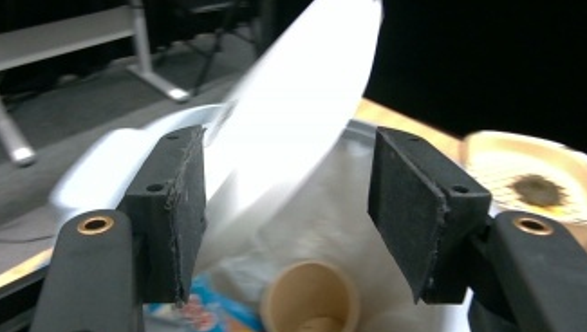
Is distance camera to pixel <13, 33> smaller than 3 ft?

no

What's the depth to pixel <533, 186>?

1.5 ft or so.

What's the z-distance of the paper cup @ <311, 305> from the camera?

Roughly 1.1 ft from the viewpoint.

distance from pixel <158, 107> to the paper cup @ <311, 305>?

Roughly 6.1 ft.

